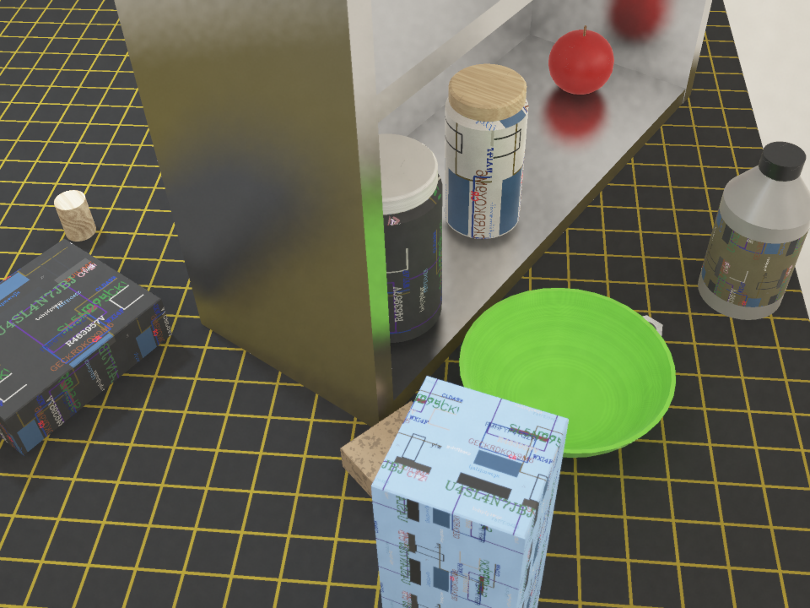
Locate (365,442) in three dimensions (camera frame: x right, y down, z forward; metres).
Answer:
(-0.027, 0.096, 0.658)

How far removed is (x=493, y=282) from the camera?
2.528ft

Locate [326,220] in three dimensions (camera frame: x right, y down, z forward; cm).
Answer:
(-4.7, -5.0, 56.7)

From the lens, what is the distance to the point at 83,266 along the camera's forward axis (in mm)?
760

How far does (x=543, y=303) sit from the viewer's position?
729 millimetres

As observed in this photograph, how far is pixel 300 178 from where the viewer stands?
556 mm

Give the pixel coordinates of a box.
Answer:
(67, 339)

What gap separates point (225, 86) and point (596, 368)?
0.35 m

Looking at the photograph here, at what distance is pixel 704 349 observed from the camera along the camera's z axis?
0.74 metres

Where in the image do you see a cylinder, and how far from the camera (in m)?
(75, 215), 0.824 m

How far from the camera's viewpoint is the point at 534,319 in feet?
2.40

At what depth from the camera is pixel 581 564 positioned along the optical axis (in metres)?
0.62

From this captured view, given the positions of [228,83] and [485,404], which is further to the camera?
[228,83]

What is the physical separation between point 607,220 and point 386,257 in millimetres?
275

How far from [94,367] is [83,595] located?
6.77 inches

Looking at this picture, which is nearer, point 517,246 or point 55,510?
point 55,510

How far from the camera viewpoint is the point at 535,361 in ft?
2.39

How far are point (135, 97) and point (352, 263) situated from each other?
527 millimetres

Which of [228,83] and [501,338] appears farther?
[501,338]
